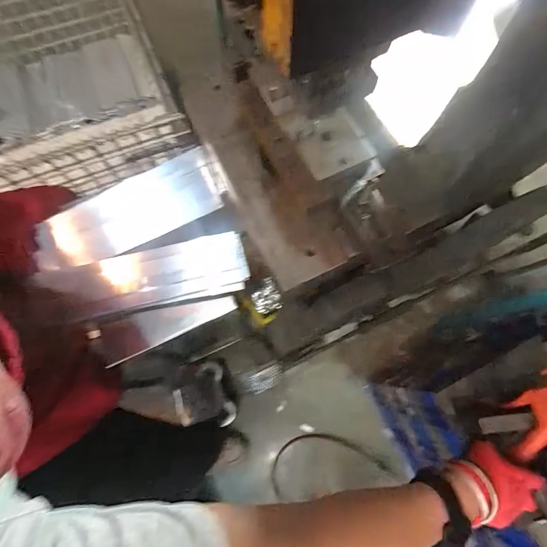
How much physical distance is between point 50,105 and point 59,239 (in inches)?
34.33

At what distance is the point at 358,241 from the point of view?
355 millimetres

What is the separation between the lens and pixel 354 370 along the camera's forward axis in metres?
0.988

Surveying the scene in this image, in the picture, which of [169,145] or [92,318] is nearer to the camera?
[92,318]

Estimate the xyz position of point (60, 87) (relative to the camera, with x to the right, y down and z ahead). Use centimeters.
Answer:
(-82.1, -72.0, 118.2)

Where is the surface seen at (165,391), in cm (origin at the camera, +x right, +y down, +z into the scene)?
(-30.9, 33.8, 87.9)

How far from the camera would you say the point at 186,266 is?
49.7cm

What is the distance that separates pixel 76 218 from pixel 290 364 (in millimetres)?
632

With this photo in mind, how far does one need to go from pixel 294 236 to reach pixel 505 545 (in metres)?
0.688

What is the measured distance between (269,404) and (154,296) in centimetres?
62.7

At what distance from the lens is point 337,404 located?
96.8 centimetres

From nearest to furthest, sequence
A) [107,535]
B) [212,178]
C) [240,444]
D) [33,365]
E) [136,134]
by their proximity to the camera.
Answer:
[107,535]
[33,365]
[212,178]
[136,134]
[240,444]

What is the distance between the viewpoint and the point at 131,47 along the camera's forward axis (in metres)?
1.142

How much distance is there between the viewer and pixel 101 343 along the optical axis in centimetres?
49.1

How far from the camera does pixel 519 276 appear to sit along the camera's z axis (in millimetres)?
999

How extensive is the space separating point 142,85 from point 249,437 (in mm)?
1377

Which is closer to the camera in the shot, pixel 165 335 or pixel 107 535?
pixel 107 535

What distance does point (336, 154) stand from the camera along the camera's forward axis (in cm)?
36.0

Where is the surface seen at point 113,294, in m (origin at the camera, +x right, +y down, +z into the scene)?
(-0.252, 0.032, 0.482)

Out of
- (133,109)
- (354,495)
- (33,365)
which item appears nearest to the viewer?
(354,495)

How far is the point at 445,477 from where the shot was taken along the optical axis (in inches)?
13.05

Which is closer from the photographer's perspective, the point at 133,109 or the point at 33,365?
the point at 33,365

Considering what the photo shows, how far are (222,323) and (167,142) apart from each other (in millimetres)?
513
